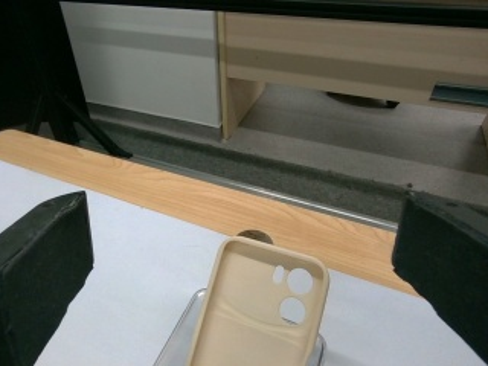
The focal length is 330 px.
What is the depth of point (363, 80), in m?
1.211
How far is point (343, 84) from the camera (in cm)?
125.3
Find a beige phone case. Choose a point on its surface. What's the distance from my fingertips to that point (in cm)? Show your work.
Where the fingertips would meet: at (238, 201), depth ≈ 11.2 cm
Beige phone case: at (261, 285), depth ≈ 24.2 cm
Ahead = object depth − fingertip depth = 24.2 − 11.2 = 13.0 cm
Right of the fingertips ≈ 2.7 cm
Down from the fingertips ≈ 6.9 cm
Straight-line distance = √(ahead² + right² + down²) = √(13.0² + 2.7² + 6.9²) = 15.0 cm
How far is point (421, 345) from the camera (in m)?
0.283
